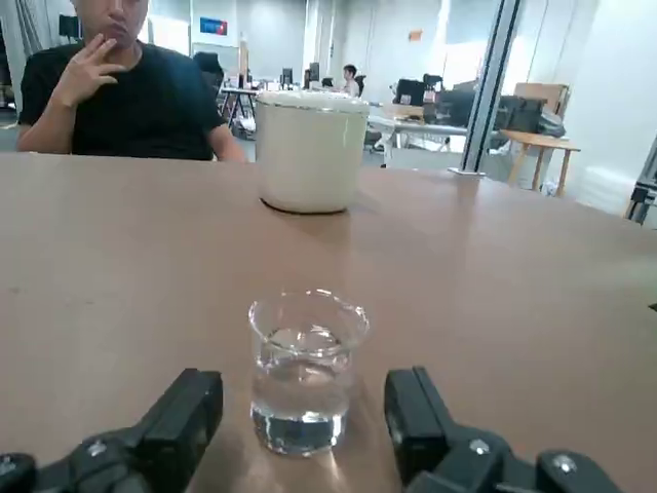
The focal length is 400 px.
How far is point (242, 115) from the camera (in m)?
5.939
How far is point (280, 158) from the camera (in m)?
0.459
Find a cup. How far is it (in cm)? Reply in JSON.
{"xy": [309, 333], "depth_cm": 18.7}
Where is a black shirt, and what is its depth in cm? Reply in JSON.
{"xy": [158, 113], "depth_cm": 108.5}
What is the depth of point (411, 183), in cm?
72.5
